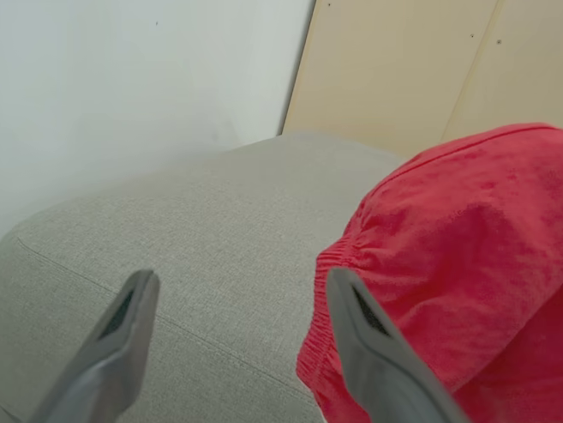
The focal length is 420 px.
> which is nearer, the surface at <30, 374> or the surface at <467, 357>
The surface at <467, 357>.
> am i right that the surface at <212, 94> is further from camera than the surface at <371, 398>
Yes
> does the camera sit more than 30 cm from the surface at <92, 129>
Yes
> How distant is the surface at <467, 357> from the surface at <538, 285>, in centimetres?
3.4 cm or so.
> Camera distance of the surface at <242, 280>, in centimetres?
About 43.5 cm from the camera.
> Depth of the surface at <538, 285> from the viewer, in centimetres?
It's 14.9 cm away.
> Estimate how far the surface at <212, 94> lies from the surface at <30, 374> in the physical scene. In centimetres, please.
roughly 96.7 cm
